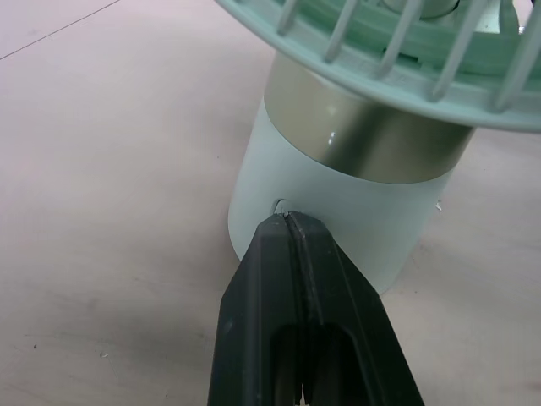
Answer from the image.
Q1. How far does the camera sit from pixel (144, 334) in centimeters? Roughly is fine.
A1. 11 cm

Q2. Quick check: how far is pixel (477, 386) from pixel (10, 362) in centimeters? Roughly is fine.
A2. 15 cm

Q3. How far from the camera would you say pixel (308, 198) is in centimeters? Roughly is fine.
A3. 10 cm

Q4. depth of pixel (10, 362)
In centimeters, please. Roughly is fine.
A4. 10 cm

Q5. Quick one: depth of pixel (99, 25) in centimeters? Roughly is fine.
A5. 25 cm

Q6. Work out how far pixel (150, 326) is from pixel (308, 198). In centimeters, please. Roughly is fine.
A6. 7 cm

